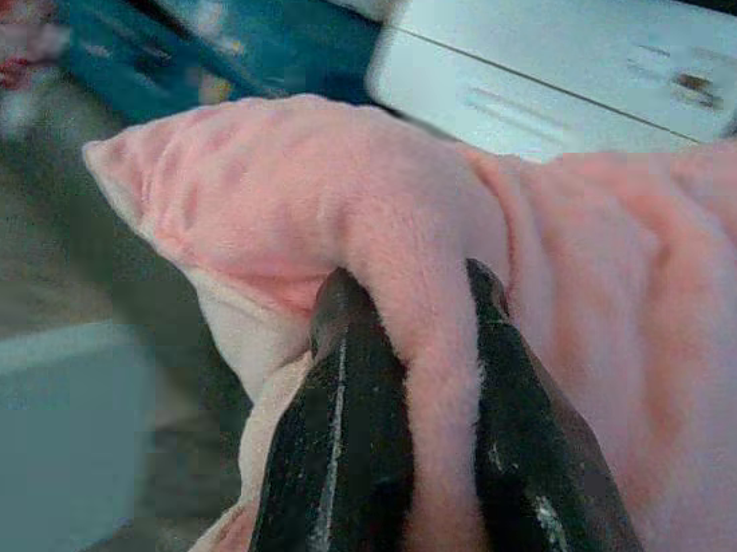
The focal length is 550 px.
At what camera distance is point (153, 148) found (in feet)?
0.471

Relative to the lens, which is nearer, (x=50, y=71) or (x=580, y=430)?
(x=580, y=430)

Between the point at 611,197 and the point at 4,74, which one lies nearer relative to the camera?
the point at 611,197

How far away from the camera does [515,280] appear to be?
0.104m

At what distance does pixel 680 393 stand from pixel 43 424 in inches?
12.41

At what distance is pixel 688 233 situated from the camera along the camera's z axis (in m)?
0.119

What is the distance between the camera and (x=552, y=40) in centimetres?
53.6

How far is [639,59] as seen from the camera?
1.649 feet

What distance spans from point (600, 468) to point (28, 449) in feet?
1.078

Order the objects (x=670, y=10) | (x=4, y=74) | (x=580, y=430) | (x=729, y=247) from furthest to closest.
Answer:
(x=4, y=74) > (x=670, y=10) > (x=729, y=247) > (x=580, y=430)

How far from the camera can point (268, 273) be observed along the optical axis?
10.8 centimetres

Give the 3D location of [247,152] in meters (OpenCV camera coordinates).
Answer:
(-0.027, -0.027, 0.120)

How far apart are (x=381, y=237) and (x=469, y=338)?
0.061ft

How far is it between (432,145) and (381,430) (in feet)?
0.180

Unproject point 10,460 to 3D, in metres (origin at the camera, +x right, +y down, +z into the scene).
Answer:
(-0.193, 0.099, 0.295)

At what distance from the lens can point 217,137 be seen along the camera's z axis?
0.432 feet

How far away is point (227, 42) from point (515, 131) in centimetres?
36.5

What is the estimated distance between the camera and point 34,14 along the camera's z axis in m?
0.930

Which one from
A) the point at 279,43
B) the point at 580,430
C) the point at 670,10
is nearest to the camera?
the point at 580,430

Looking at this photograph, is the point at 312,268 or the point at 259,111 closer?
the point at 312,268

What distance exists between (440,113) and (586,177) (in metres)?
0.476

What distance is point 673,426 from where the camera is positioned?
89 millimetres

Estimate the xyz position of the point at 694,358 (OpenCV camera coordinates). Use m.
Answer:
(0.058, 0.015, 0.097)
